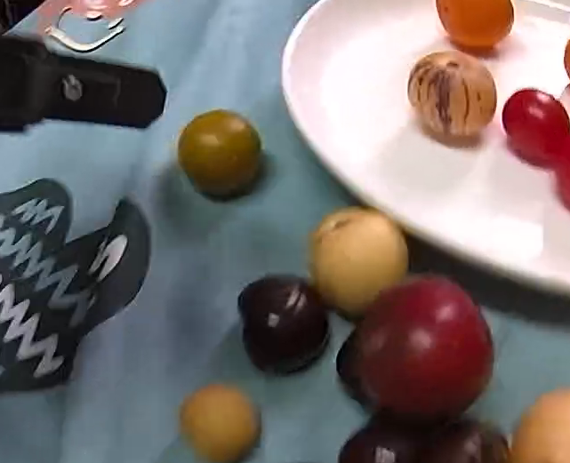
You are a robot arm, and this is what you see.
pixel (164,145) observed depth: 0.280 m
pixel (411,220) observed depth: 0.189 m
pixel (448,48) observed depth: 0.300 m
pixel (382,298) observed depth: 0.146 m
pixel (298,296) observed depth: 0.190 m
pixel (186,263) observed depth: 0.234 m
